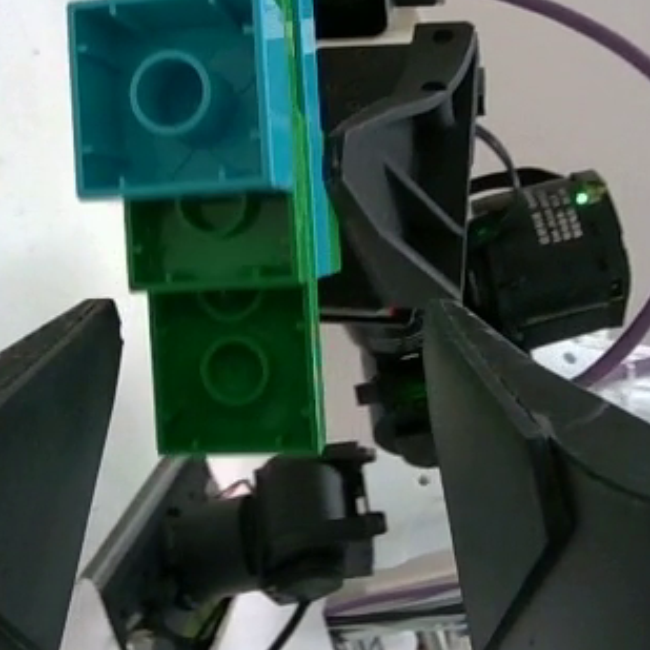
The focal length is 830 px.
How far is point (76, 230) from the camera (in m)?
0.57
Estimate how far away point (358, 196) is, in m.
0.19
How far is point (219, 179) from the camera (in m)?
0.12
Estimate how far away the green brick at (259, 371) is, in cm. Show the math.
Actual size ≈ 3.1 cm
Opposite edges: (155, 378), (321, 368)
Size in pixels = √((321 − 155)² + (378 − 368)²) = 166 px
Depth = focal length × actual size ÷ size in pixels = 830 × 3.1 ÷ 166 = 15.5 cm
